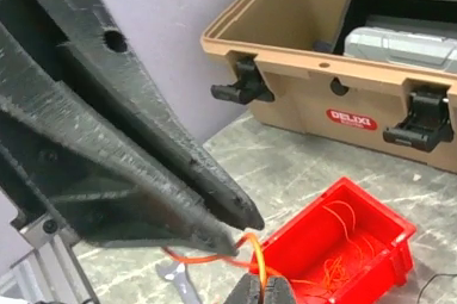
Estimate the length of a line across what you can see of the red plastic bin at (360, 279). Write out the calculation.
True size ≈ 13.2 cm
Edges: (303, 208), (380, 296)
Size in the image = √((380 - 303)² + (296 - 208)²) = 117 px
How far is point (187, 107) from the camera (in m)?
0.86
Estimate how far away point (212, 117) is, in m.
0.89
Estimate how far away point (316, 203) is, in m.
0.61
